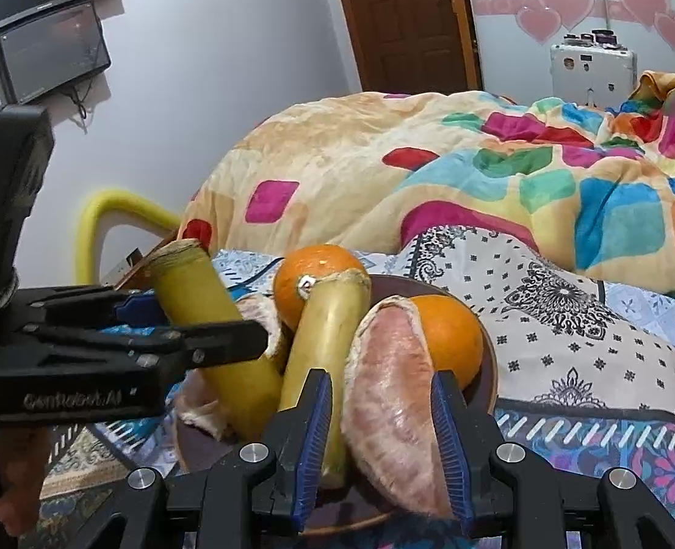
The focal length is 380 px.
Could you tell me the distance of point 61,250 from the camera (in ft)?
3.309

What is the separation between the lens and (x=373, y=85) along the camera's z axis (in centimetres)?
249.2

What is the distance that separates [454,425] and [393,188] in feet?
1.490

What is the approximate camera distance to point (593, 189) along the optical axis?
14.55 inches

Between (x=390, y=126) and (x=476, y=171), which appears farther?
(x=390, y=126)

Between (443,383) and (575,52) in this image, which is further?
(575,52)

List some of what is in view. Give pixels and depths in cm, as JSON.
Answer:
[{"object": "pomelo wedge", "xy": [398, 411], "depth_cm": 13.6}, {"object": "oranges", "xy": [446, 341], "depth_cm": 16.5}]

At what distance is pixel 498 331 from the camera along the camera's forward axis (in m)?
0.213

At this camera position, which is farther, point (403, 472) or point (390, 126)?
point (390, 126)

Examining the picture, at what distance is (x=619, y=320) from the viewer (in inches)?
7.79

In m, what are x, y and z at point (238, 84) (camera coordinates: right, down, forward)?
(-0.507, -0.931, 1.652)

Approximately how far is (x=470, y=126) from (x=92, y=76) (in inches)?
48.15

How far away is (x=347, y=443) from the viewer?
0.462ft

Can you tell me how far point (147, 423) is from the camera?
0.237 meters

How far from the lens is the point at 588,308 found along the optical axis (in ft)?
0.706

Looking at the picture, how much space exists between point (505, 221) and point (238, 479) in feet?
1.219

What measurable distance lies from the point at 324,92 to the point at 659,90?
208.6 centimetres

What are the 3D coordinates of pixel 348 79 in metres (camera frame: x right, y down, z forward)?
(0.053, -1.452, 2.545)
